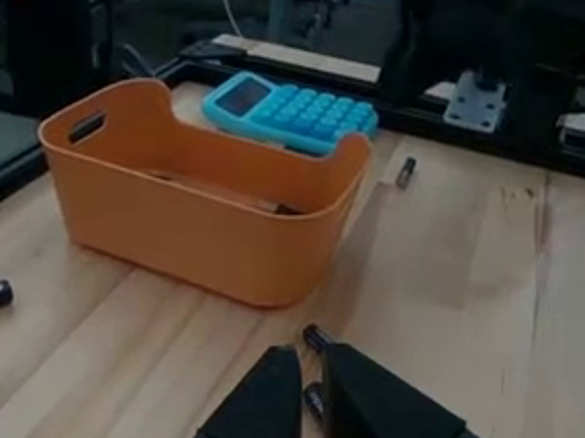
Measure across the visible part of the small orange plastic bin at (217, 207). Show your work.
Real span ≈ 18.9 cm
Edges: (46, 151), (341, 229)
Apparent span = sqrt((341 - 46)^2 + (229 - 151)^2) = 305 px
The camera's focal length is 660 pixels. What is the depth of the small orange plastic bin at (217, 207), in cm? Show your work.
Distance from the camera = focal length * real span / apparent span = 660 * 18.9 / 305 = 40.9 cm
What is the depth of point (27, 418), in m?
0.34
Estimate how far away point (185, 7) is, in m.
3.62
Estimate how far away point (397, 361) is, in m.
0.40
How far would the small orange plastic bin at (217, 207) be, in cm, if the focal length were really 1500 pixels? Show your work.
Distance from the camera = focal length * real span / apparent span = 1500 * 18.9 / 305 = 93.0 cm
